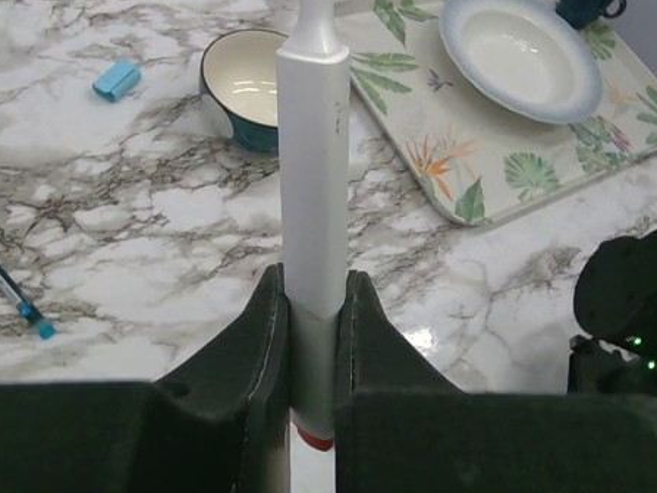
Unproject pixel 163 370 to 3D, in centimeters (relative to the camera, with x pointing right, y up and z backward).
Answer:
(-11.4, -8.6, -40.8)

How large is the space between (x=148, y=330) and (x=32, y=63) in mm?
264

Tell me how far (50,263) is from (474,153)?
40.7 centimetres

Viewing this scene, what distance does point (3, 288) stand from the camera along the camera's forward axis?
0.395 metres

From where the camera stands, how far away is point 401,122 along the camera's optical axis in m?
0.582

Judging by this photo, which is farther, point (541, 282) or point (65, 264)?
point (541, 282)

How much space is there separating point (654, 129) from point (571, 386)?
18.13 inches

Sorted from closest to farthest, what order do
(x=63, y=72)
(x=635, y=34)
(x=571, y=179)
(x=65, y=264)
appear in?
(x=65, y=264), (x=63, y=72), (x=571, y=179), (x=635, y=34)

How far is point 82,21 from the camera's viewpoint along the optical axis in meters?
0.532

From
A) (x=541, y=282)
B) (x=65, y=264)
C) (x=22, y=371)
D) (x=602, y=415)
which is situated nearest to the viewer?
(x=602, y=415)

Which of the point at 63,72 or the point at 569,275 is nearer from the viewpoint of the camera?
the point at 63,72

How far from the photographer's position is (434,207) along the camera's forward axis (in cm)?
54.8

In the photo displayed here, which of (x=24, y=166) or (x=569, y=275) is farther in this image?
(x=569, y=275)

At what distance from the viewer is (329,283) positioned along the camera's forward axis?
0.111m

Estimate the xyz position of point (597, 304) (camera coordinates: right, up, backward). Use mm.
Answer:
(145, -31, -306)

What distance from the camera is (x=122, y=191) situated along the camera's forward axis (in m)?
0.462

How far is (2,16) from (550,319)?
1.858ft

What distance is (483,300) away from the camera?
51.3 centimetres

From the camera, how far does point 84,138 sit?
0.474 meters

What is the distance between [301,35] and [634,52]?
0.904 meters

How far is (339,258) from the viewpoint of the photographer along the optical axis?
0.109 m

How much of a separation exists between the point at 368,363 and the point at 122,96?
18.98 inches

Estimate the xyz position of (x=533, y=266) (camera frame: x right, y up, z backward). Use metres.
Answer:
(0.198, -0.019, -0.550)
